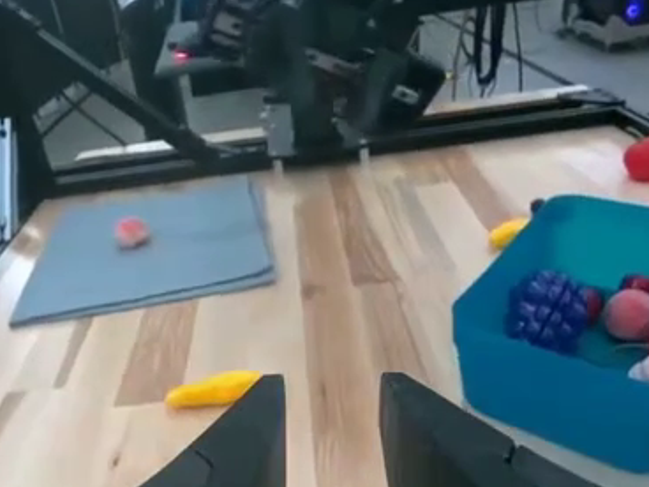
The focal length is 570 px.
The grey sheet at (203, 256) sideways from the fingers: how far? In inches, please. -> 3.2 inches to the left
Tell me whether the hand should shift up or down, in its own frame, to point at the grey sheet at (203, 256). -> Down
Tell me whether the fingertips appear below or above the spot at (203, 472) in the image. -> Above
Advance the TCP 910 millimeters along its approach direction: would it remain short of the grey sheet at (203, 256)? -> No
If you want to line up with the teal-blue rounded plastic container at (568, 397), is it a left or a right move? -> Right
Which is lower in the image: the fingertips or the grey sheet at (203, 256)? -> The fingertips
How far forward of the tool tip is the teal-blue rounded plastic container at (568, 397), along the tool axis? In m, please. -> 0.159 meters
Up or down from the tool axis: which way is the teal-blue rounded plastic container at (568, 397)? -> Down
